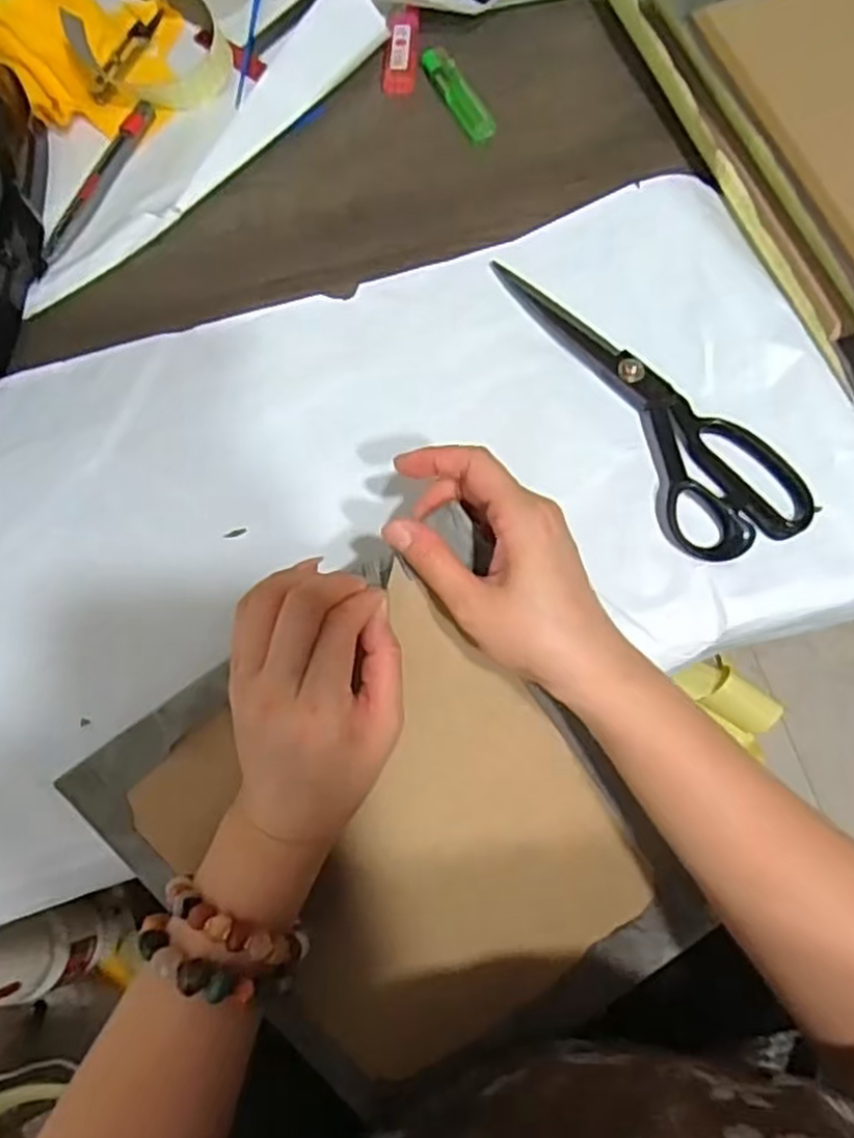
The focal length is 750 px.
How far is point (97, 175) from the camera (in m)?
0.52
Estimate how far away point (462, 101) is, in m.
0.54
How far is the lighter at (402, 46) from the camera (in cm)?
55.0
